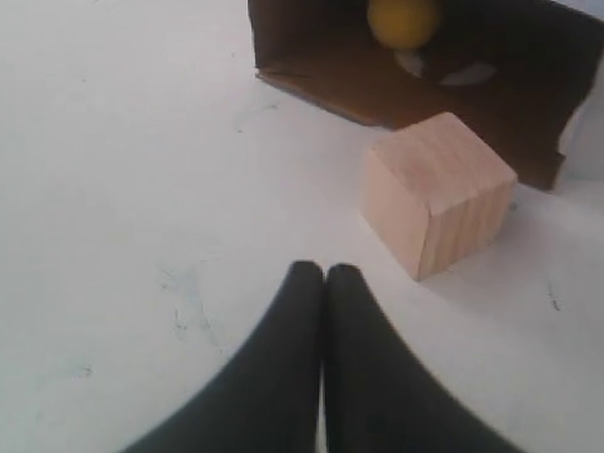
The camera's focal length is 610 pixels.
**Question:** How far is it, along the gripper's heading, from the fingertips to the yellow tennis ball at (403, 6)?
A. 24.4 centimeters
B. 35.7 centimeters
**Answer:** B

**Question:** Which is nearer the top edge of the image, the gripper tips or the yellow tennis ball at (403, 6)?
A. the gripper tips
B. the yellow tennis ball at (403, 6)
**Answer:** B

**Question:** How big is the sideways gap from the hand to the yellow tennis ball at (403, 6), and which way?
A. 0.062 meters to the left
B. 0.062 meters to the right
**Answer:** B

